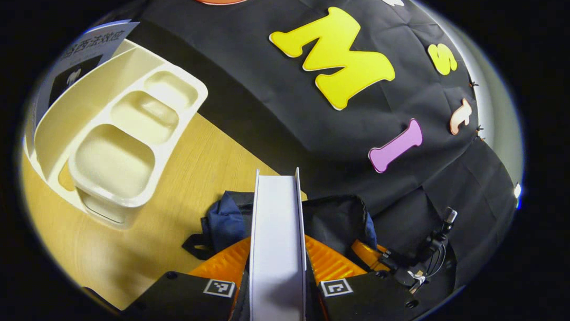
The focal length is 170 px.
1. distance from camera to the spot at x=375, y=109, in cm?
Its depth is about 50.7 cm.
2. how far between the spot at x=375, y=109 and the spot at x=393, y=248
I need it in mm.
Roughly 823 mm in a straight line.
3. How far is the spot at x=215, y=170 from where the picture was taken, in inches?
Close to 16.2 in.
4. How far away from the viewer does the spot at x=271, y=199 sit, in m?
I'd estimate 0.126 m.
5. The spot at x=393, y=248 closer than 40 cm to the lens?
No.
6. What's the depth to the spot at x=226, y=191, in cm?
It's 34.9 cm away.
